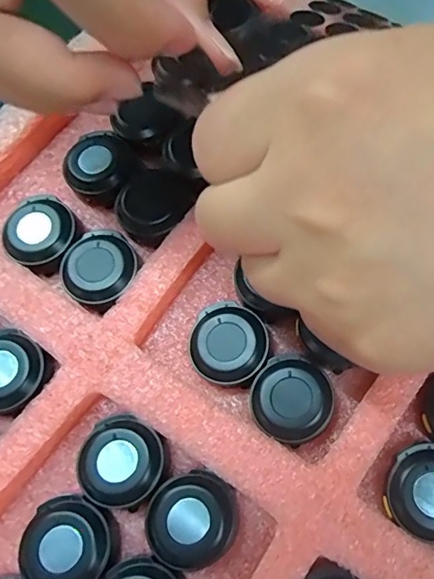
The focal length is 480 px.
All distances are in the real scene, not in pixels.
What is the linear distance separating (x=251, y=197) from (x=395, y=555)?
4.57 inches

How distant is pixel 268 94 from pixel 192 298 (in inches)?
3.89

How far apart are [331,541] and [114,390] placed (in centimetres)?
9.0

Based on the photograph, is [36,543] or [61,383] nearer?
[36,543]

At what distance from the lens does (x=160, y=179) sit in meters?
0.213

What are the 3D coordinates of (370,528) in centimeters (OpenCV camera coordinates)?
(4.9, 7.6, 14.1)

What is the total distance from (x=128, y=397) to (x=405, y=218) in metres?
0.116

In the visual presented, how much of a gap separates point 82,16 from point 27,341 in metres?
0.113

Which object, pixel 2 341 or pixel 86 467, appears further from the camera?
pixel 2 341

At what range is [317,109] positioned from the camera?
0.326 ft

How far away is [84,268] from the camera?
0.195m

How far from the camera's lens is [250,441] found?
160 mm

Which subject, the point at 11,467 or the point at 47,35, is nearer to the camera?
the point at 47,35

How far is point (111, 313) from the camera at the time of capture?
0.614 feet

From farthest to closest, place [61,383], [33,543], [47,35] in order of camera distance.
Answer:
1. [61,383]
2. [33,543]
3. [47,35]

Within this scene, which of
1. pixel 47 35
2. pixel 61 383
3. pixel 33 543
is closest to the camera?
pixel 47 35

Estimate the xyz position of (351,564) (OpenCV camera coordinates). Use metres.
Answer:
(0.042, 0.086, 0.139)

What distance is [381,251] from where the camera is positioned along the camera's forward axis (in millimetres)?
103

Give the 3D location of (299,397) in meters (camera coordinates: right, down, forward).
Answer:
(0.029, 0.037, 0.161)

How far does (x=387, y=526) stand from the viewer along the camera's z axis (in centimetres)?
14.1

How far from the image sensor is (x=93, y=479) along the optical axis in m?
0.164

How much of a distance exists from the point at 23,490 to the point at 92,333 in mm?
59

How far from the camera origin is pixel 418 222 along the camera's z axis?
0.098 metres
